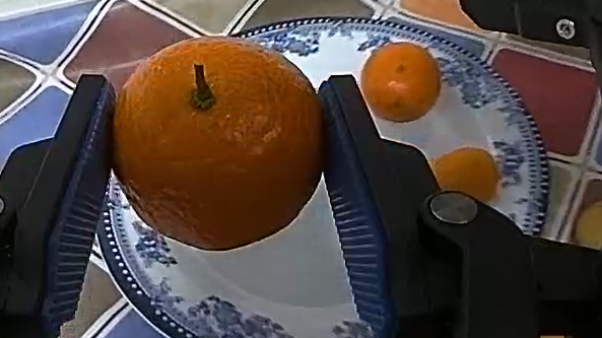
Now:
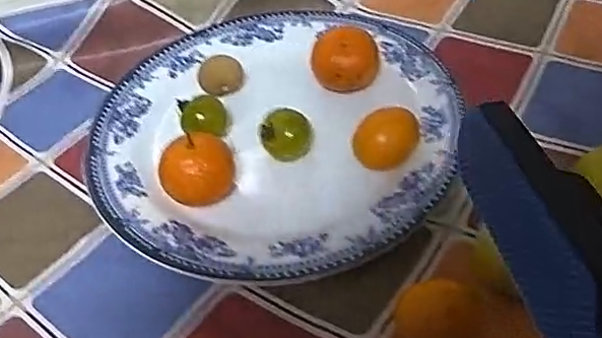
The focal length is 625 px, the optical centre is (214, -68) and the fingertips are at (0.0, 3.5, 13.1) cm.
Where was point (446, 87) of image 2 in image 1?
[517, 116]
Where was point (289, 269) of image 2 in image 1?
out of view
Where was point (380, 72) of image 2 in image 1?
[440, 97]
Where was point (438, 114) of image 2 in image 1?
[512, 150]
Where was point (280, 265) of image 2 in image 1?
out of view
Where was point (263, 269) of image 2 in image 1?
out of view
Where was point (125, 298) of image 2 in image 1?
out of view
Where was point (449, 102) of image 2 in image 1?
[523, 134]
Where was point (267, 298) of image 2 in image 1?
out of view
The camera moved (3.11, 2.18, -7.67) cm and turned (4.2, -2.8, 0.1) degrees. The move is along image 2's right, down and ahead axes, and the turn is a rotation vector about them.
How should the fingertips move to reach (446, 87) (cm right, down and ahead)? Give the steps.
Match in image 1: (517, 116)
Lens distortion: too large to triangulate
Depth ≈ 34.3 cm
Right of the camera ≈ 13.7 cm
Down from the camera ≈ 9.2 cm
From the fingertips = (right, down, depth) − fingertips = (13.7, 9.2, 34.3) − (0.0, 3.5, 13.1) = (13.7, 5.7, 21.2) cm
If I closed now, would that point be between the fingertips? no
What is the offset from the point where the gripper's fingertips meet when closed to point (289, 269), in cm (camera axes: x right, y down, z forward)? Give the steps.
Match in image 1: out of view, so can't triangulate
Depth ≈ 25.3 cm
Right of the camera ≈ 3.4 cm
Down from the camera ≈ 15.3 cm
From the fingertips = (right, down, depth) − fingertips = (3.4, 15.3, 25.3) − (0.0, 3.5, 13.1) = (3.4, 11.8, 12.2) cm
If I closed now, would that point be between the fingertips? no
